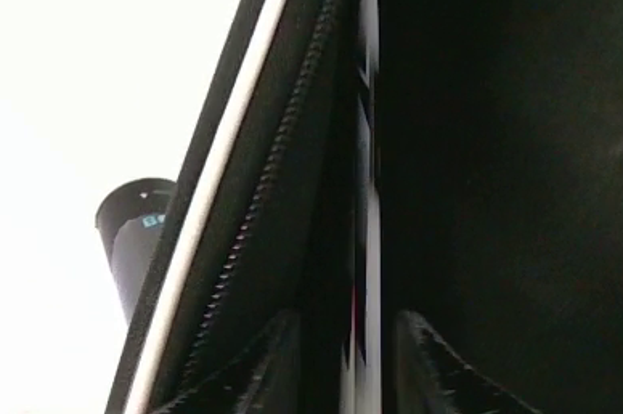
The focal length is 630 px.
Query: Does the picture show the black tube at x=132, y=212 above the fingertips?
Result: Yes.
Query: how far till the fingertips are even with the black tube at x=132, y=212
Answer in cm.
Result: 20.3 cm.
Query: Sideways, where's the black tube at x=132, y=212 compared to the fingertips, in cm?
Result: 14.1 cm to the left.
